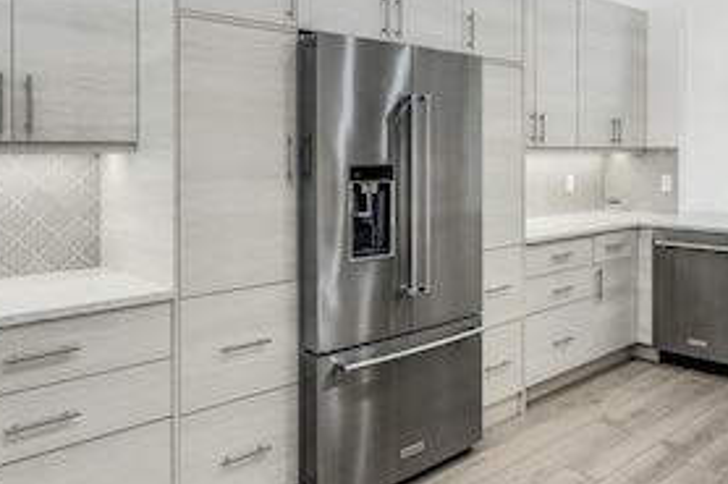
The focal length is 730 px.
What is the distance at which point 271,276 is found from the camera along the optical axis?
2738mm

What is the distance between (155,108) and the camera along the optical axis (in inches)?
100

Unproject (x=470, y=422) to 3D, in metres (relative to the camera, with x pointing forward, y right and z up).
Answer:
(3.29, 0.48, -0.77)

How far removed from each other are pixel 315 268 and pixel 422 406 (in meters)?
0.80

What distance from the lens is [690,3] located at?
5138 millimetres

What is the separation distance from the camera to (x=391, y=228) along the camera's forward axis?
2900mm

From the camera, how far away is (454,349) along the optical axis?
10.5 ft

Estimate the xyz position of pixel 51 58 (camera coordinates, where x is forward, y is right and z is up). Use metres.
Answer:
(2.47, -1.00, 0.61)

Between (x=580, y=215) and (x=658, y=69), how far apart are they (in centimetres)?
114

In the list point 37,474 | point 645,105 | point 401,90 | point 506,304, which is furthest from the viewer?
point 645,105

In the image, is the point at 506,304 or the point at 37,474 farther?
the point at 506,304

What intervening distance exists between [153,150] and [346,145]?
66cm

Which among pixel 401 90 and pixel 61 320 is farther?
pixel 401 90

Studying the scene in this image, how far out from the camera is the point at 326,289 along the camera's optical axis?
9.02 feet

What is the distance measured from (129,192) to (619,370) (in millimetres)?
3059

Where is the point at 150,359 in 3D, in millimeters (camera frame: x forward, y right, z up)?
(2491, -650, -351)

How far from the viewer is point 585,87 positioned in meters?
4.28

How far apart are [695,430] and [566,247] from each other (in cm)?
111

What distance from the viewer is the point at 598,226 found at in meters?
4.20

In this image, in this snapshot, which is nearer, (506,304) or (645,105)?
(506,304)

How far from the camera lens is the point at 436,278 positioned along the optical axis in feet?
10.1

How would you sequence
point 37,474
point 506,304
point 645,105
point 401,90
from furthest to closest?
point 645,105, point 506,304, point 401,90, point 37,474

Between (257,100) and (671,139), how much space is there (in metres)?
3.16
